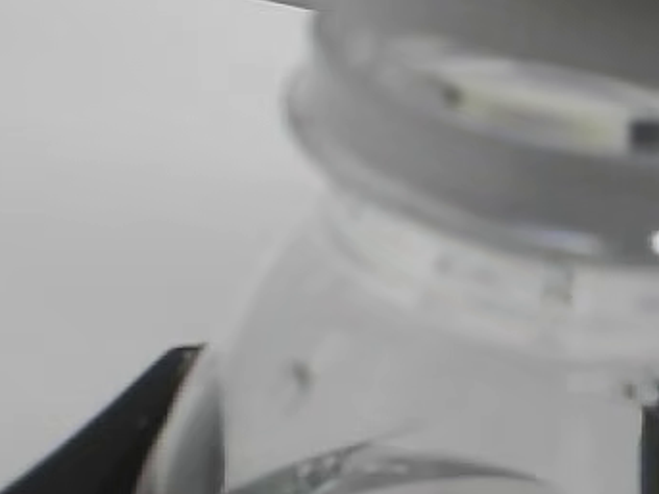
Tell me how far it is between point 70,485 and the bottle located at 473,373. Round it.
0.22 m.

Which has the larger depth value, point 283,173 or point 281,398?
Point 283,173.

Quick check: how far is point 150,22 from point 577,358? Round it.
0.34 m.

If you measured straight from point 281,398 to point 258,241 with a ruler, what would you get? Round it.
0.09 m.

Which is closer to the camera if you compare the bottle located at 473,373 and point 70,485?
Point 70,485.

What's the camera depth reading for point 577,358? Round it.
0.31 m.

